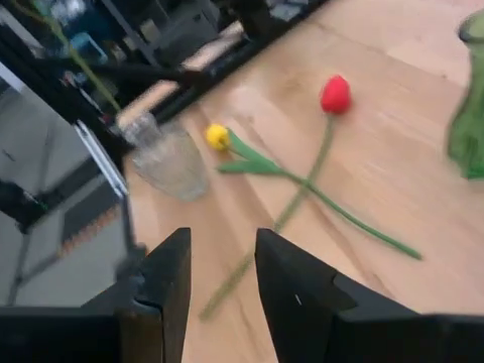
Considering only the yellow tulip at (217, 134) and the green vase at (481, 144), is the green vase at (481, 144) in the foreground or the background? The foreground
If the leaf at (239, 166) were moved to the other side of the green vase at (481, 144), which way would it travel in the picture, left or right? Right
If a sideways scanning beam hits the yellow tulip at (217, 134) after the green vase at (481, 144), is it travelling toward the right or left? Left
